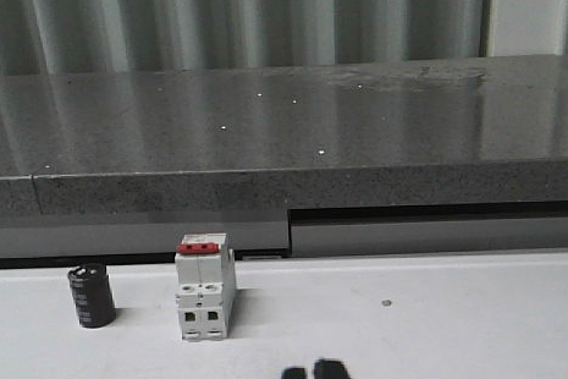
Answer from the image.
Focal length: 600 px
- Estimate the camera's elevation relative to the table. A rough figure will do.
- 27 cm
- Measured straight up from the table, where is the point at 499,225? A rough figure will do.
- 3 cm
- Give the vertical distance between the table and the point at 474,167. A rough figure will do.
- 10 cm
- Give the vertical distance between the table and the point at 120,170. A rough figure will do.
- 10 cm
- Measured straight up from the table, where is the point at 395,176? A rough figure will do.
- 9 cm
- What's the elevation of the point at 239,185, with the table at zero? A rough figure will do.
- 8 cm
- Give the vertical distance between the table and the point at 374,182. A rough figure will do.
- 8 cm
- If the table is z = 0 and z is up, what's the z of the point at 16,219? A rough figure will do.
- 6 cm
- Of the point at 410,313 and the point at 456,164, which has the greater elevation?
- the point at 456,164
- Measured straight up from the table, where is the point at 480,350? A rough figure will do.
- 0 cm
